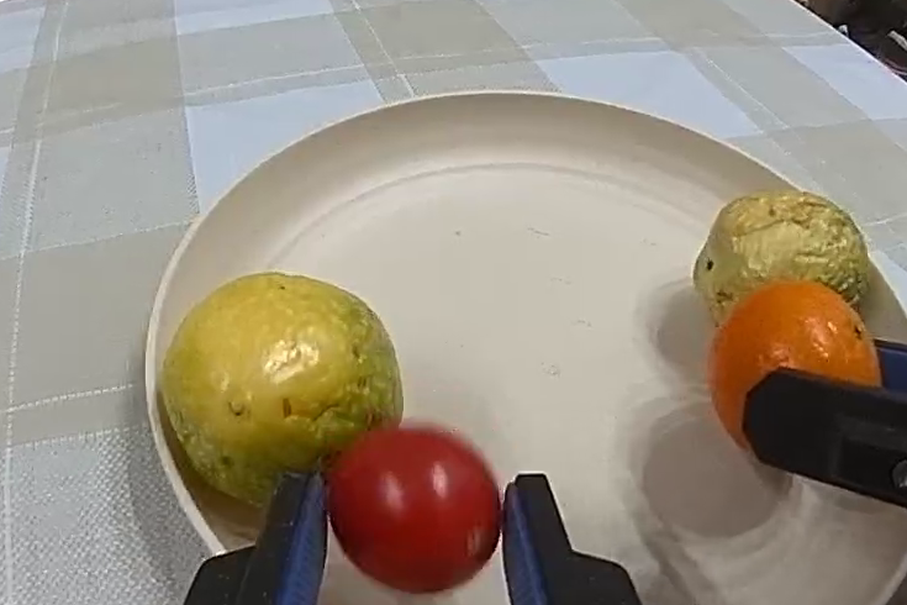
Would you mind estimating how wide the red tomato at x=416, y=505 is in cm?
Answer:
2.7 centimeters
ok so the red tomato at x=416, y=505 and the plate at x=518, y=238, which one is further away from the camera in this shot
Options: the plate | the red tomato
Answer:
the plate
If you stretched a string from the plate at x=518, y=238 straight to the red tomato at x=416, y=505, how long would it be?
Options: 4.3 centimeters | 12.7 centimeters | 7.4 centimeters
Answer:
12.7 centimeters
